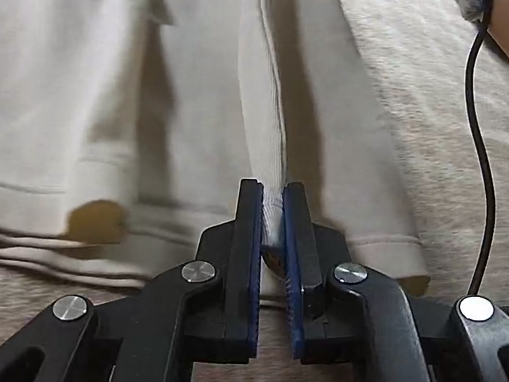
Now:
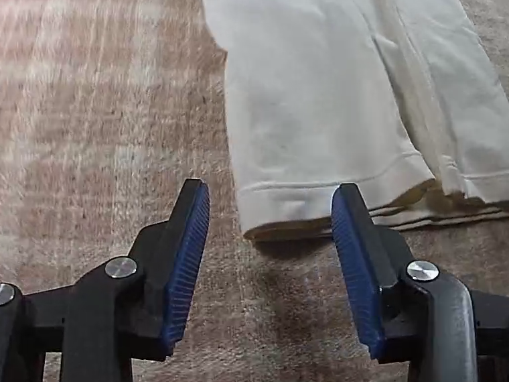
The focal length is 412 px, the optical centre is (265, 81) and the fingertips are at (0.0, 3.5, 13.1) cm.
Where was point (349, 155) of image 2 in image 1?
[31, 152]
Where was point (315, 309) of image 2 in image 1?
out of view
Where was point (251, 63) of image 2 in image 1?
out of view
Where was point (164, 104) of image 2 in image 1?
out of view
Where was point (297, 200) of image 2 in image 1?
out of view
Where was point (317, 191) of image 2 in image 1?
out of view
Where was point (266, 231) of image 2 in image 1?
out of view
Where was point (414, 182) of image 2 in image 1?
[80, 202]
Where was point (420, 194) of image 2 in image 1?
[118, 232]
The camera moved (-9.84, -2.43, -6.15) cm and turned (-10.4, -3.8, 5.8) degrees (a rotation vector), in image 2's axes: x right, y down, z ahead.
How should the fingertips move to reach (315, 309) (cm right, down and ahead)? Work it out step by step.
In image 1: out of view, so can't triangulate
Estimated depth ≈ 14.1 cm
Right of the camera ≈ 1.9 cm
Down from the camera ≈ 8.8 cm
Offset = (right, down, depth) - fingertips = (1.9, 8.8, 14.1) - (0.0, 3.5, 13.1) = (1.9, 5.3, 1.0) cm
Between the fingers? no
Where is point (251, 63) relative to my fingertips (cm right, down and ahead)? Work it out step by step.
In image 1: out of view, so can't triangulate
Estimated depth ≈ 19.1 cm
Right of the camera = (x - centre x) * depth / focal length = (251 - 265) * 19.1 / 412 = -0.6 cm
Down from the camera = (y - centre y) * depth / focal length = (63 - 81) * 19.1 / 412 = -0.8 cm
Offset = (right, down, depth) - fingertips = (-0.6, -0.8, 19.1) - (0.0, 3.5, 13.1) = (-0.6, -4.3, 6.0) cm
Between the fingers? no
